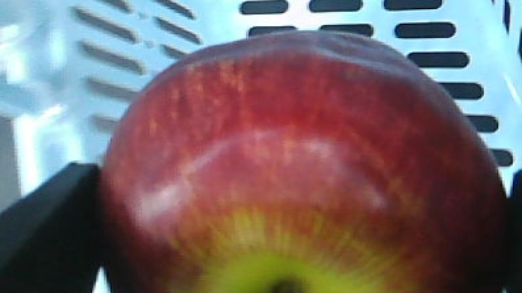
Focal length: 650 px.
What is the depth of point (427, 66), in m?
0.35
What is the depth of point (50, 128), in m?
0.24
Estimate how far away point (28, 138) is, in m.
0.23
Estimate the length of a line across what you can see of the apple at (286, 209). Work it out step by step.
True size ≈ 7.0 cm
Edges: (100, 209), (506, 209)
Size in pixels = 506 - 100 = 406 px
